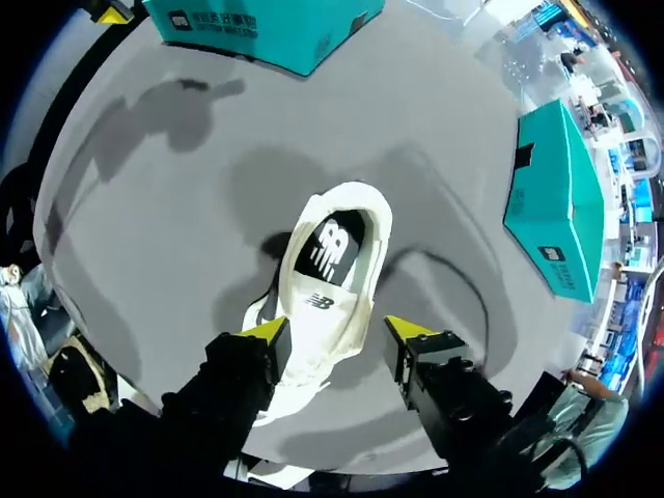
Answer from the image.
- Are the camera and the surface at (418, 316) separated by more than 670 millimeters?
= nope
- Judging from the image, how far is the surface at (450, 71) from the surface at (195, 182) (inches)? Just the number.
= 18.9
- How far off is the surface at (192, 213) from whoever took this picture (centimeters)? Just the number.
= 23.2
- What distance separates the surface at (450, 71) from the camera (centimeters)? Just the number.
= 29.3
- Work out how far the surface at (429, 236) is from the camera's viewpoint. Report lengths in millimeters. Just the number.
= 283
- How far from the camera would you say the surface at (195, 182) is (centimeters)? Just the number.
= 23.2
